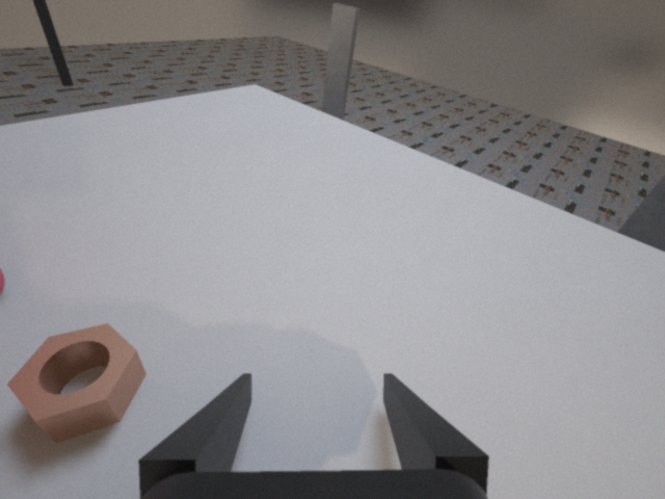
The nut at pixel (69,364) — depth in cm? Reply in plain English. Close to 15.2 cm.
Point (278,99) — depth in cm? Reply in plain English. Close to 49.7 cm.
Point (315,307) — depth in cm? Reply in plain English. Close to 20.7 cm.
